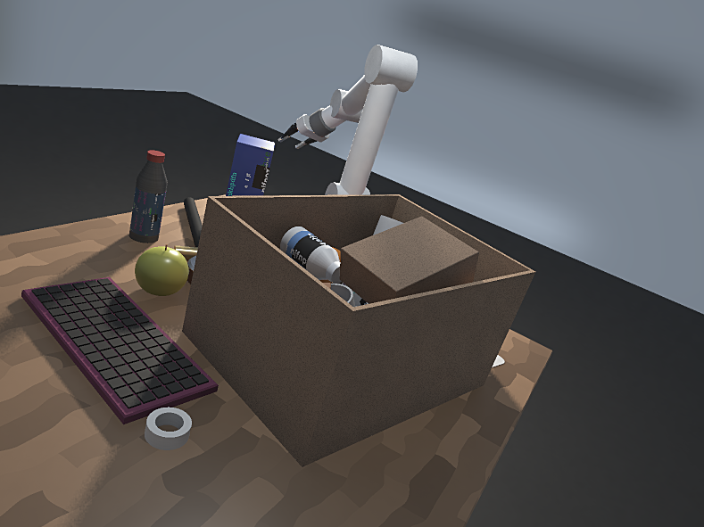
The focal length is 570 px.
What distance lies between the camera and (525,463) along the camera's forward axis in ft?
7.416

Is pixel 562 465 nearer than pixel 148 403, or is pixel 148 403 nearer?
pixel 148 403

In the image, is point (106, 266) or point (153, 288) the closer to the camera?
point (153, 288)

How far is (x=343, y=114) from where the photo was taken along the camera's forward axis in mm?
1422

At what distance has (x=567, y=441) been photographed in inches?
97.45

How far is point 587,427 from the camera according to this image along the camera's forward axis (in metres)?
2.623

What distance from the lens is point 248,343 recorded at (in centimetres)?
73.2

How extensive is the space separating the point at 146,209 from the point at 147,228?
1.56 inches

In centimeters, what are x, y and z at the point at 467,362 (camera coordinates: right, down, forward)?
(17.5, 15.0, 86.2)

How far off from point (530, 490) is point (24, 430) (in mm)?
1939

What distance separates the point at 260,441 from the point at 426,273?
0.296 meters

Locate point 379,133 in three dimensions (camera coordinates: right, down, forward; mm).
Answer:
(54, -255, 1108)

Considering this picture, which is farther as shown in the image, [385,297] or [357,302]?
[357,302]

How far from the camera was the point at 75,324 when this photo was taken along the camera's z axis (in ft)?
2.551

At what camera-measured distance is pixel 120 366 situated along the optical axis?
2.366 feet

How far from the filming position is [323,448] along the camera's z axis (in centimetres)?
68.9

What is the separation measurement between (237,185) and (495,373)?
0.643 m
